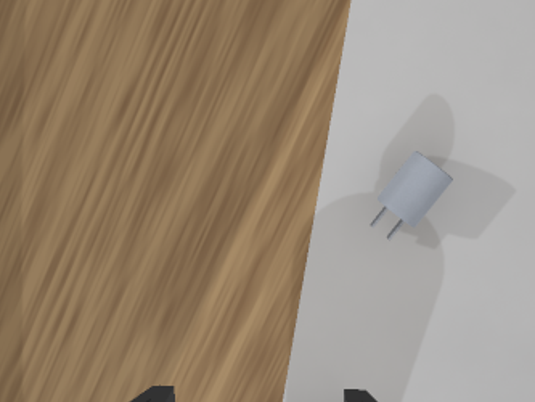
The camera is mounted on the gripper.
Is the arm lined up on the charger, give or take 40 millimetres? Write 1 for yes and 0 for no.
0
How far sideways, vertically and forward or back is point (334, 4) from the tool tip (mm)?
26 millimetres right, then 117 millimetres up, then 233 millimetres forward
How far do the fingertips need to slide left or right to match up with point (468, 151) (mm)?
109 millimetres right
Measured only along the gripper's pointing direction, how far away from the fingertips is the charger (mm)?
202 millimetres
From the end effector's own viewpoint, up or down to point at point (468, 151)?
up
